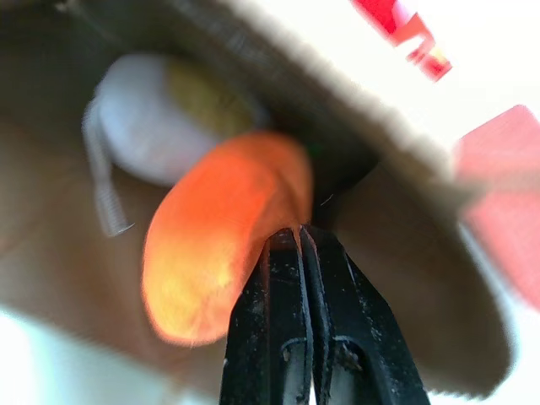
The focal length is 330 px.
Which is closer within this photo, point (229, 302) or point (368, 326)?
point (368, 326)

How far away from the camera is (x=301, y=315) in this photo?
0.208ft

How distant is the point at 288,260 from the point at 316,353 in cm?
2.0

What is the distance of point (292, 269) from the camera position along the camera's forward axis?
0.071 meters

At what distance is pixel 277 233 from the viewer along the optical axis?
0.086m

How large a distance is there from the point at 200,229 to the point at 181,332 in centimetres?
3.0

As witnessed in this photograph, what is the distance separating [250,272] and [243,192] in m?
0.026

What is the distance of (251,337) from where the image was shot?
5.9 centimetres

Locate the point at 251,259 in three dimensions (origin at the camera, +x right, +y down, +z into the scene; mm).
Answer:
(-4, 15, 88)

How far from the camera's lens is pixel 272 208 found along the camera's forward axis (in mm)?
101

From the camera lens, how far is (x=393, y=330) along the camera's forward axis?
5.9 centimetres

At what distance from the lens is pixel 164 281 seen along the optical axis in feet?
0.320

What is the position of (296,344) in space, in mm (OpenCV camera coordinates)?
(5, 25, 59)

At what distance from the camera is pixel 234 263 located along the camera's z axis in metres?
0.087

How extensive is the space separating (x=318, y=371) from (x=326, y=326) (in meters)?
0.010

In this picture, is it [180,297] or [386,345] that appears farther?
[180,297]

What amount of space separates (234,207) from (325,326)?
0.158ft

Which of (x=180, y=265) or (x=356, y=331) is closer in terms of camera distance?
(x=356, y=331)

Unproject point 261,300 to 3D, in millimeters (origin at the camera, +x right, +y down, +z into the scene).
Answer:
(-1, 19, 65)

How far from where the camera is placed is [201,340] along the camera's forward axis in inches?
3.83
